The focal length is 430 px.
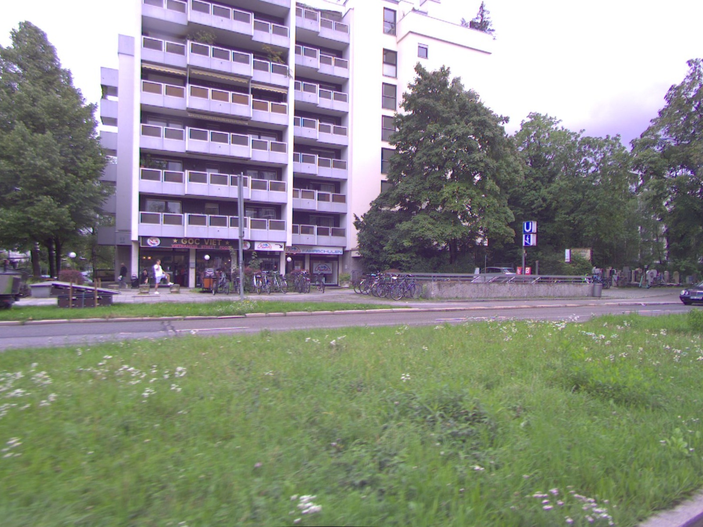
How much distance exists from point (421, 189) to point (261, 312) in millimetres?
18001

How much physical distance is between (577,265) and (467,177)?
11825mm

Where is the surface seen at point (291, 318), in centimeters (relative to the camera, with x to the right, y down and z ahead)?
(-181, 157, 1283)

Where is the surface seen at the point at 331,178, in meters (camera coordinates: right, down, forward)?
(-1.77, -7.28, 38.48)

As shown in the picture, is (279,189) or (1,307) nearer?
(1,307)

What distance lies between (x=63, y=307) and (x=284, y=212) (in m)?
20.8

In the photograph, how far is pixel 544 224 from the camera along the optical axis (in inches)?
1687

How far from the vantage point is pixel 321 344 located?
22.3 ft

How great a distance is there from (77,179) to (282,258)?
580 inches

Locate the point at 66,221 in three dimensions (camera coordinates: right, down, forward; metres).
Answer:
(-19.21, -2.76, 28.24)

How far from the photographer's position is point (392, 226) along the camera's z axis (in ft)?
102

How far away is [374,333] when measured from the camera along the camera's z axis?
771 centimetres

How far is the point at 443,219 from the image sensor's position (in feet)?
94.9

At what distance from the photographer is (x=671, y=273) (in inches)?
1762

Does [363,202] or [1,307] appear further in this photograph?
[363,202]

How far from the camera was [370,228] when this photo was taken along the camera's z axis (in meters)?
31.5

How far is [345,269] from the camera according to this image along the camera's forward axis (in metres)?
37.9

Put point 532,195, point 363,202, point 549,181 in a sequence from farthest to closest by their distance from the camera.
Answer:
1. point 549,181
2. point 532,195
3. point 363,202

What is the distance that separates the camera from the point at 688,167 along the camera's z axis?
35635mm

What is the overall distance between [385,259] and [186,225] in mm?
13862

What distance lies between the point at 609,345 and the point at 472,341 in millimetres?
2132

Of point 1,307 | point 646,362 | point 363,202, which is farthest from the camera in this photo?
point 363,202

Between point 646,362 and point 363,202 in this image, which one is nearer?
point 646,362
